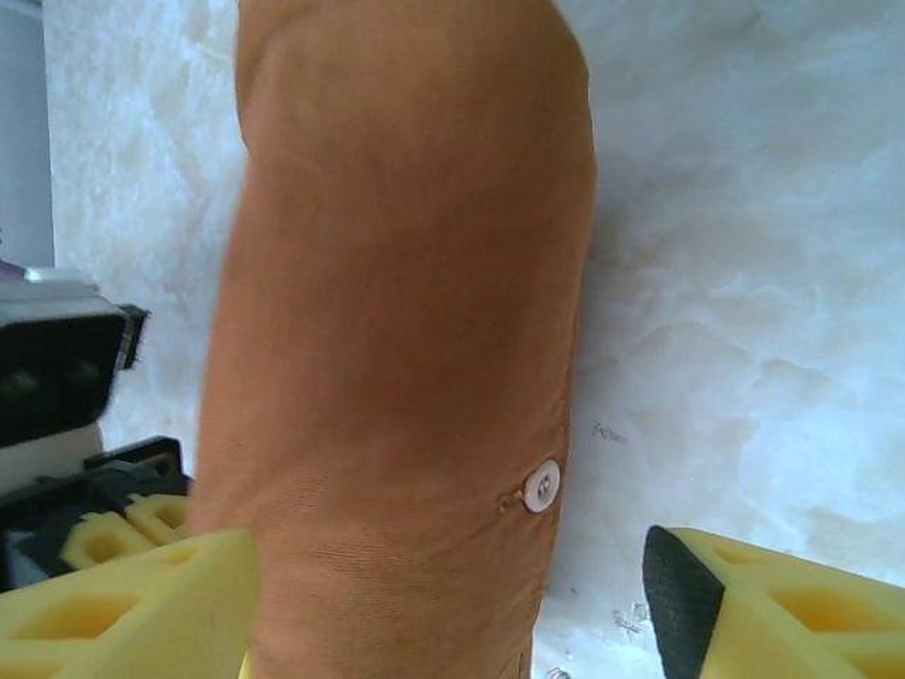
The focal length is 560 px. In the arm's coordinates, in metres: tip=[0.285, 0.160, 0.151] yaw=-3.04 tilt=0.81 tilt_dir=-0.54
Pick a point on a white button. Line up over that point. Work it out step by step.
White button: at (542, 485)
Spot straight below the gripper: (701, 440)
Error right in the picture ≈ -0.018 m
Error up in the picture ≈ -0.003 m
Picture right, in the arm's axes = (cos(yaw), sin(yaw)) = (cos(-3.04), sin(-3.04)) = (-0.995, -0.101)
Picture up, in the arm's axes = (-sin(yaw), cos(yaw)) = (0.101, -0.995)
Move = error right × picture right + error up × picture up = -0.018 × (-0.995, -0.101) + (-0.003) × (0.101, -0.995) = (0.018, 0.005) m
Goal = tip + move = (0.285, 0.160) + (0.018, 0.005) = (0.303, 0.165) m
Length of the move = √(0.018² + 0.005²) = 0.019 m
Lined up before the move (within 0.02 m)? 0.019 < 0.02, so yes
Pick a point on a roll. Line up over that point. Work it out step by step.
Roll: at (398, 283)
Spot straight below the gripper: (701, 440)
Error right in the picture ≈ -0.027 m
Error up in the picture ≈ 0.049 m
Picture right, in the arm's axes = (cos(yaw), sin(yaw)) = (cos(-3.04), sin(-3.04)) = (-0.995, -0.101)
Picture up, in the arm's axes = (-sin(yaw), cos(yaw)) = (0.101, -0.995)
Move = error right × picture right + error up × picture up = -0.027 × (-0.995, -0.101) + 0.049 × (0.101, -0.995) = (0.032, -0.046) m
Goal = tip + move = (0.285, 0.160) + (0.032, -0.046) = (0.317, 0.114) m
Length of the move = √(0.032² + (-0.046)²) = 0.056 m
Lined up before the move (within 0.02 m)? 0.056 ≥ 0.02, so no
